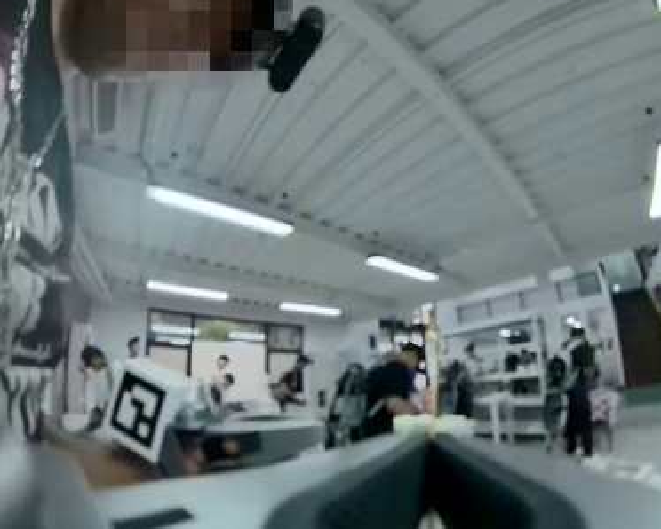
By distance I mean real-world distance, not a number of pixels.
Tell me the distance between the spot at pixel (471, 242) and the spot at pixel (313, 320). 12.2 ft
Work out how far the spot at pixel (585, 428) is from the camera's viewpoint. 5.0 ft
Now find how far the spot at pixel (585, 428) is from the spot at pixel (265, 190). 13.3 ft
